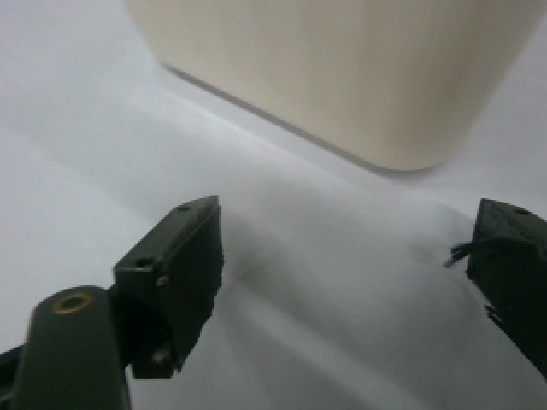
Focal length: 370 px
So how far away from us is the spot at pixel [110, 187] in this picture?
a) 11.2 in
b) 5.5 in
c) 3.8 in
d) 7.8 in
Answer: b)
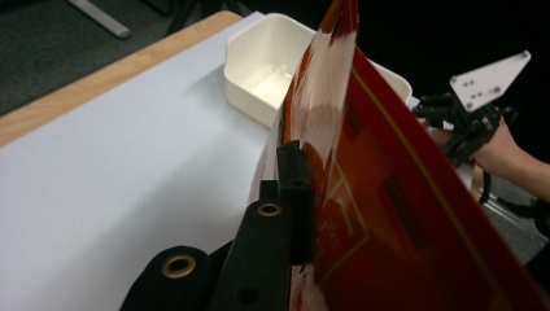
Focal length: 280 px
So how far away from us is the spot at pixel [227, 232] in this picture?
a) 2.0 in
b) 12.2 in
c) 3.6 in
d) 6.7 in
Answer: b)
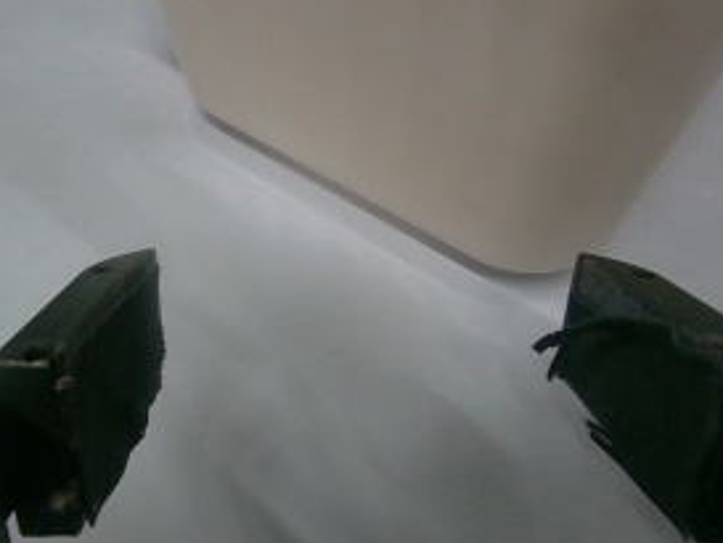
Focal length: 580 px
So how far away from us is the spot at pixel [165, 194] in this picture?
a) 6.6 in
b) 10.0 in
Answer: a)
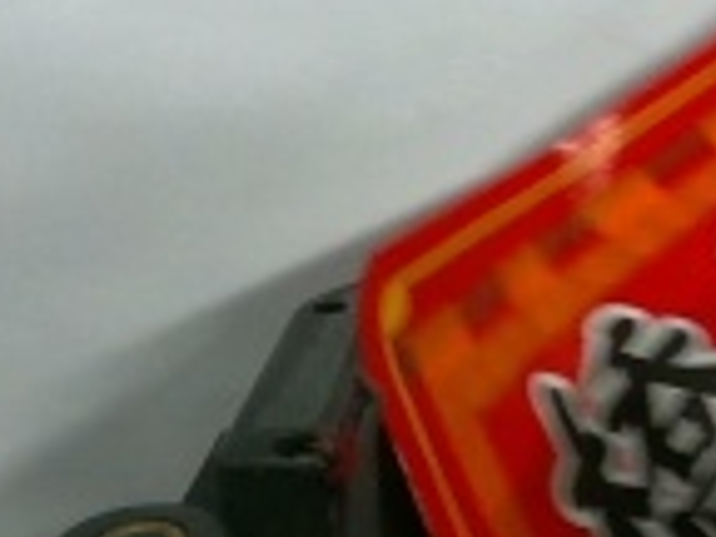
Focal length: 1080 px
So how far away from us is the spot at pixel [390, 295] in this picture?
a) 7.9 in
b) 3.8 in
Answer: b)
